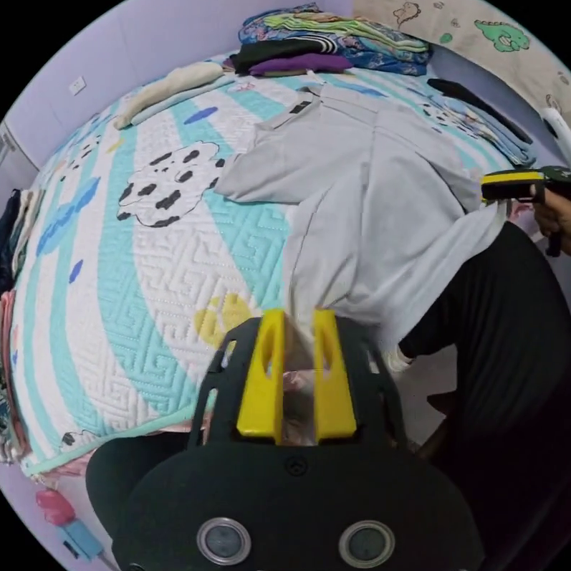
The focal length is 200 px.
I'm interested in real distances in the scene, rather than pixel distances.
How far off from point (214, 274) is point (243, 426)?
0.20 meters

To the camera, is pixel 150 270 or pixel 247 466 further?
pixel 150 270

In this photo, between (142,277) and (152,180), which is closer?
(142,277)

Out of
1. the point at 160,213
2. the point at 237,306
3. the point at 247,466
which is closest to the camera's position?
the point at 247,466

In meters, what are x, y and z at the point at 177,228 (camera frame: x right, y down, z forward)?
(-0.155, -0.085, 0.264)

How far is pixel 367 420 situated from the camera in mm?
56

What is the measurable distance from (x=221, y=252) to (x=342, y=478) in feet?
0.82

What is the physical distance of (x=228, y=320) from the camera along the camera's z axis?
0.728 ft

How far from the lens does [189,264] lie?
0.24 meters

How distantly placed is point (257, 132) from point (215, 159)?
0.338ft

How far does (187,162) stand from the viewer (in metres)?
0.33

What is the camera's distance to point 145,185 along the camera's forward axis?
315mm

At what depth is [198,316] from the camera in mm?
224

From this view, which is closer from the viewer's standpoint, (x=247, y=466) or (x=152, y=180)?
(x=247, y=466)

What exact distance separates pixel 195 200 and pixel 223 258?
121 millimetres

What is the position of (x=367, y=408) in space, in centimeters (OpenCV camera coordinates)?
(3.0, 4.4, 6.0)

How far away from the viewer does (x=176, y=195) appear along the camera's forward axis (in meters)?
0.29

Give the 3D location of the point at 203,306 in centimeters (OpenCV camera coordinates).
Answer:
(-9.7, 2.3, 22.7)

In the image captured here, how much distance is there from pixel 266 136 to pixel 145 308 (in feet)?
1.17

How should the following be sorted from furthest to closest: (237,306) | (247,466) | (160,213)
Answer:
(160,213)
(237,306)
(247,466)

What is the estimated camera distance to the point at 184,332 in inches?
8.58

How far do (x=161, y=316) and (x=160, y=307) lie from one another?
0.01 m

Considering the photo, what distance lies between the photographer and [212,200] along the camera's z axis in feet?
0.91
